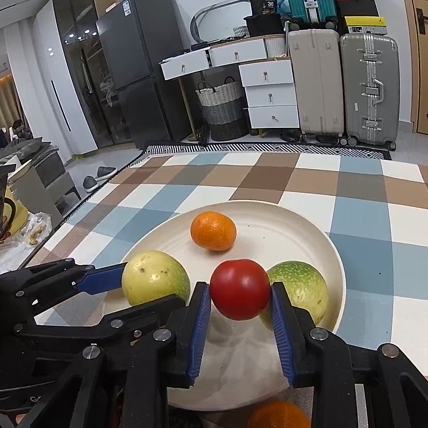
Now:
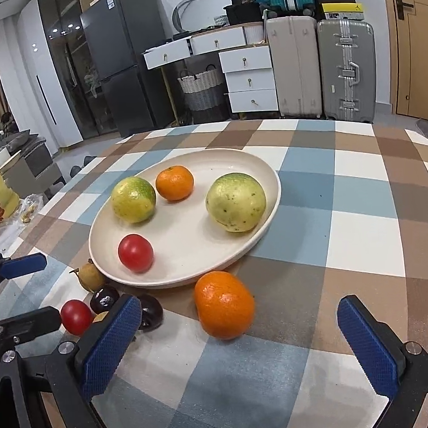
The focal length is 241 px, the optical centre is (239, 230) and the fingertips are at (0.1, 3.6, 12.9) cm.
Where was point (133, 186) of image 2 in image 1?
[153, 265]
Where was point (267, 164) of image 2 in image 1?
[323, 235]
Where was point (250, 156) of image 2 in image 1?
[300, 219]
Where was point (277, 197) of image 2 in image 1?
[342, 291]
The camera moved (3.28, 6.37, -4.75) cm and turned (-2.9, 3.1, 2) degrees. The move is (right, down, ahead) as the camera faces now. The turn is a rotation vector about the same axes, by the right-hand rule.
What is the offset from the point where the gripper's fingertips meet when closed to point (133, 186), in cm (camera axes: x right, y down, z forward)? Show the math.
Match in image 1: (153, 265)
Lens distortion: too large to triangulate
Estimated depth: about 24.4 cm
Right of the camera: about -11.7 cm
Down from the camera: about -4.9 cm
From the fingertips = (right, down, depth) - fingertips = (-11.7, -4.9, 24.4) - (0.1, 3.6, 12.9) = (-11.8, -8.5, 11.5) cm
Between the fingers? no
